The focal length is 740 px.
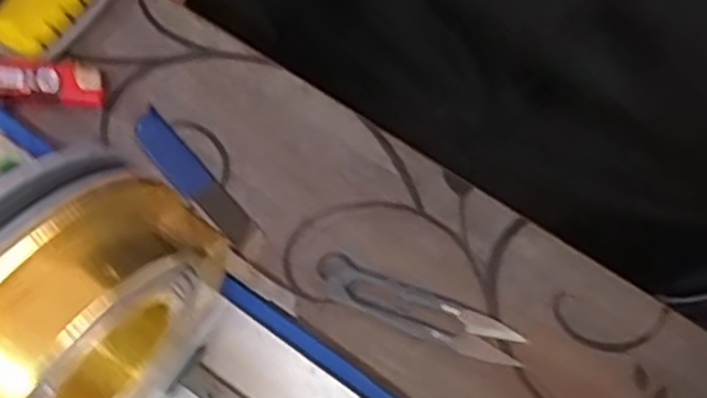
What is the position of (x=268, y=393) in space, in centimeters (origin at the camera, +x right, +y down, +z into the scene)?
(-4.1, 9.4, 35.6)

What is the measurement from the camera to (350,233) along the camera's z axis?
393 millimetres

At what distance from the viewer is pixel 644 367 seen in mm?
371

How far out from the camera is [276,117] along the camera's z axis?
41.2 cm

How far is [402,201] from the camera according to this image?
1.302ft

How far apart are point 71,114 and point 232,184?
101mm

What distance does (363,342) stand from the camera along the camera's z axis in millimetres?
376

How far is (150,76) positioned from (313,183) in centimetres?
11.2

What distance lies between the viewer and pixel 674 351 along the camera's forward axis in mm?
373

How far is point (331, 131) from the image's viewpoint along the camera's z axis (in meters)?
0.41

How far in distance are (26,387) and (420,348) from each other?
223 mm

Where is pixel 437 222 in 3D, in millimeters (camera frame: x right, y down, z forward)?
(45, 12, 393)

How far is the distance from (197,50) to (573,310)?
25.2cm

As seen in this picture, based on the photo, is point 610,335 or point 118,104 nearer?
point 610,335

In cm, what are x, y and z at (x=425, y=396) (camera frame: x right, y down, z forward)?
(3.6, 9.9, 37.0)

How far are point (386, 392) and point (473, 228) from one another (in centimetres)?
9.6

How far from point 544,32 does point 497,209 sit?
0.505 ft

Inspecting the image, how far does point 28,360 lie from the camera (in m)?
0.19

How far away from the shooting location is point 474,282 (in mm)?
384

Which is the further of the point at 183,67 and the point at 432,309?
the point at 183,67

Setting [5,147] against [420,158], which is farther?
[420,158]
